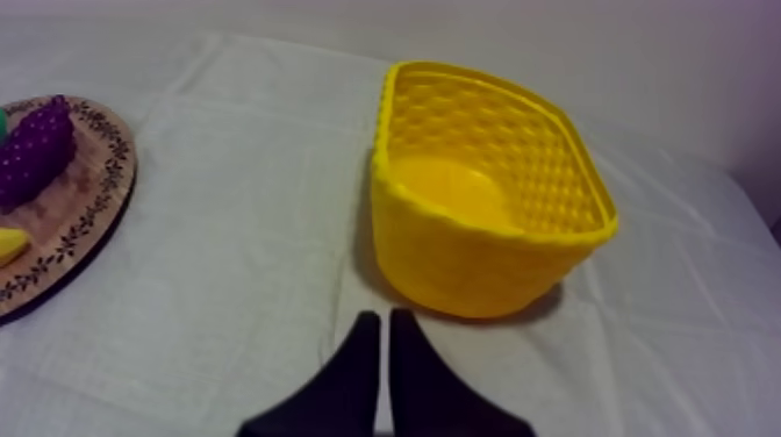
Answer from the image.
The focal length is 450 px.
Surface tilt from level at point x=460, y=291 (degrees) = 83 degrees
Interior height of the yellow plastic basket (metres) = 0.106 metres
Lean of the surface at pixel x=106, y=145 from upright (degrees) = 83 degrees
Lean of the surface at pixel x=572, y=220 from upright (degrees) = 14 degrees
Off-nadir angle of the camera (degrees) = 47 degrees
